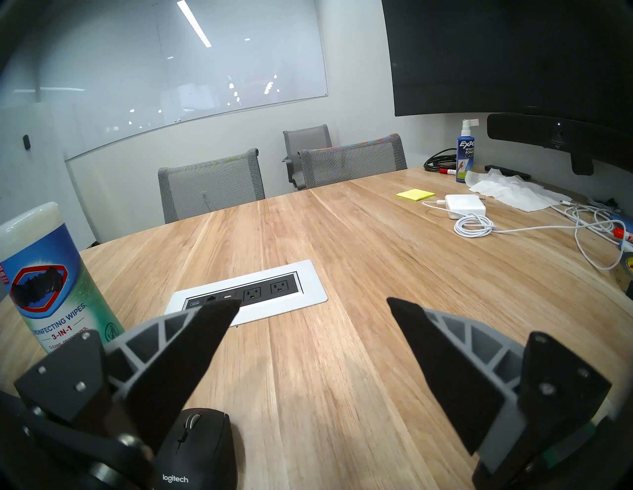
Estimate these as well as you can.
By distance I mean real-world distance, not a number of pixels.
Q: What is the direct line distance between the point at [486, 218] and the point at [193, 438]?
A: I'd say 549 millimetres.
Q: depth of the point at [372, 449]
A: Approximately 161 millimetres.
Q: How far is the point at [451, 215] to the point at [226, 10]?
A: About 2707 millimetres apart.
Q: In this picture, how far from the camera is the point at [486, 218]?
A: 437 millimetres, roughly.
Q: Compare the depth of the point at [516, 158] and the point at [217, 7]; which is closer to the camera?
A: It's the point at [516, 158].
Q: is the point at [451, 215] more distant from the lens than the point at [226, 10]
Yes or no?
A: No
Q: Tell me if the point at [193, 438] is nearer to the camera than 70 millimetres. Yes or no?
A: No
